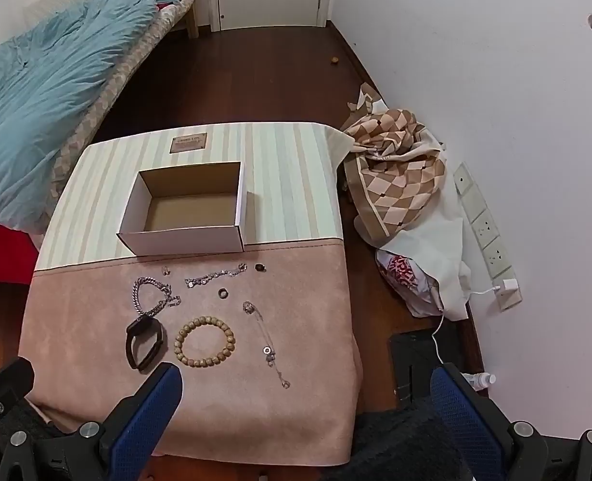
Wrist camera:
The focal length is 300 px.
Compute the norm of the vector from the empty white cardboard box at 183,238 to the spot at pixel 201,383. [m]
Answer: 0.197 m
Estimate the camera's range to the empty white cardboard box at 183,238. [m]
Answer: 0.393 m
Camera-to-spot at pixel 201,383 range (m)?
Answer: 0.338 m
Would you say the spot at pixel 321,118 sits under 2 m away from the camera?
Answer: yes
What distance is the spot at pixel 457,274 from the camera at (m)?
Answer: 0.703 m
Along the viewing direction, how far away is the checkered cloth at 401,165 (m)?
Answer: 0.865 m
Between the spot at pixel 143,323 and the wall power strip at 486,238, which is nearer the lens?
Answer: the spot at pixel 143,323
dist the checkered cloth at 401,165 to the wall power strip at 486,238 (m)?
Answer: 0.341 m
